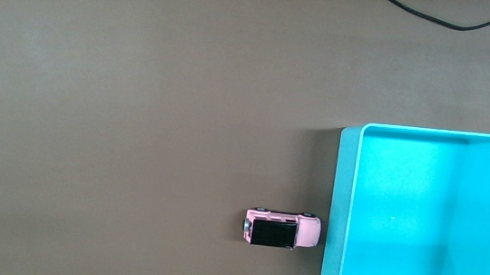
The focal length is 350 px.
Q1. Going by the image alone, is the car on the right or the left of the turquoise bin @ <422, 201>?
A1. Left

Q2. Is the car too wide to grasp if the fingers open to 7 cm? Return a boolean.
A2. False

